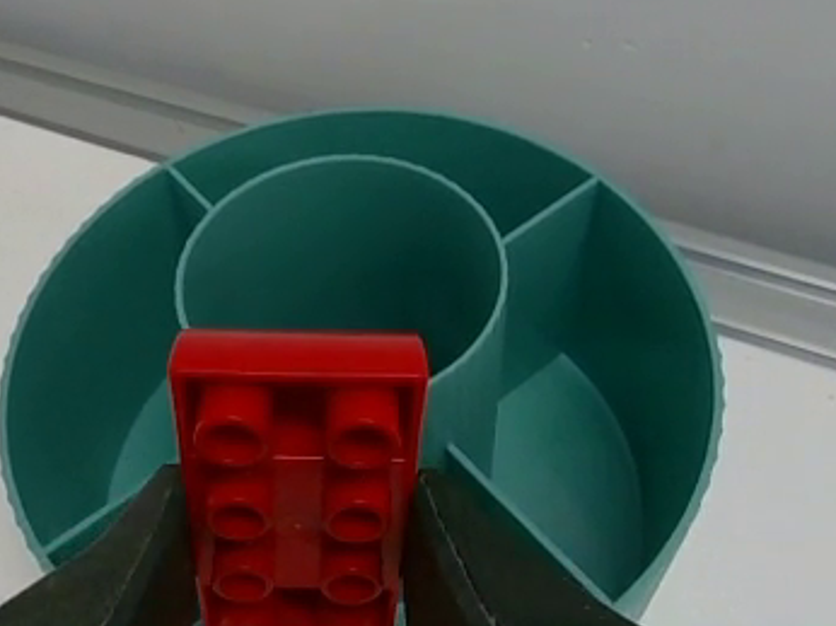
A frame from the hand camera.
If a marble started at the bowl seen at 629,351 and rolled straight toward the right edge of the photo, would it cross the photo's centre line?
(A) yes (B) no

(B)

Would the test x < width / 2 evaluate to true for the bowl seen at 629,351?
(A) yes (B) no

(B)

